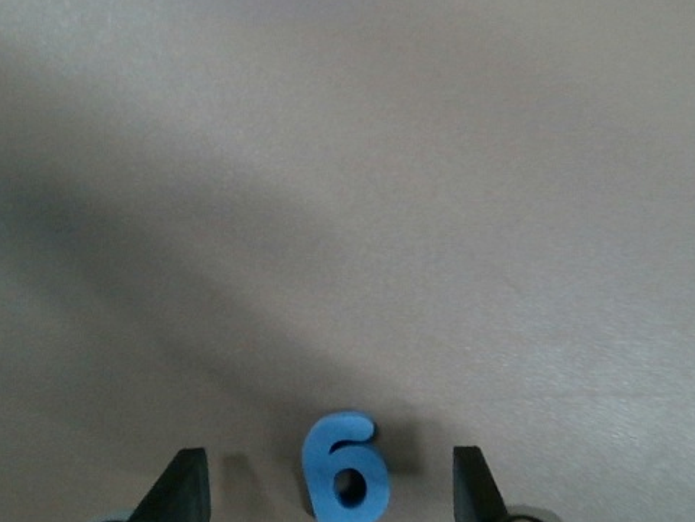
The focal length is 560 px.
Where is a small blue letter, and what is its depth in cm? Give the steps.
Pixel: (346, 470)
Edge pixels: (307, 480), (383, 461)
Apparent span = √((383 − 307)² + (480 − 461)²) = 78 px
Actual span ≈ 2.3 cm
Distance = focal length × actual span ÷ apparent span = 560 × 2.3 ÷ 78 = 16.5 cm
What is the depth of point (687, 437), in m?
0.174
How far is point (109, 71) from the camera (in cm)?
18.3
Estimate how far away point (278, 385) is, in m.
0.176
